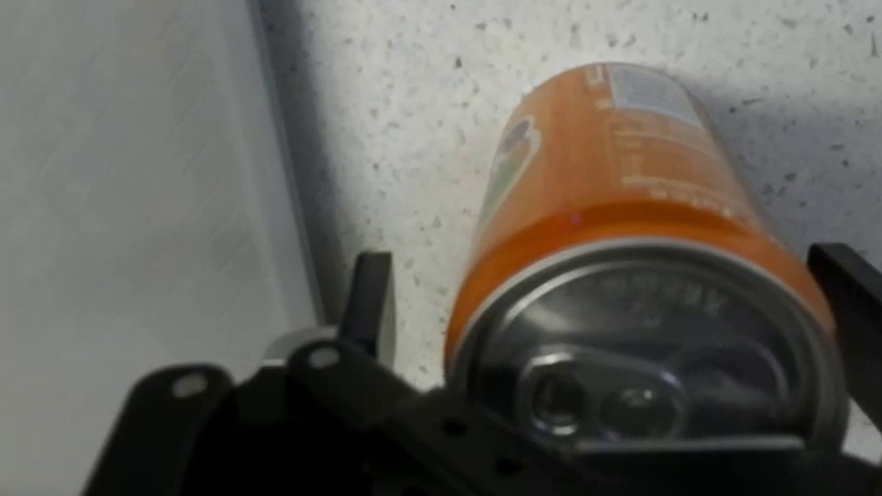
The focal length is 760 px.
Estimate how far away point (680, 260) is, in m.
0.10
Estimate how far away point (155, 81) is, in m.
0.21
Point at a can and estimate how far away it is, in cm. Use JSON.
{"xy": [641, 329], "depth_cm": 10.9}
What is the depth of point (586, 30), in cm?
18.8
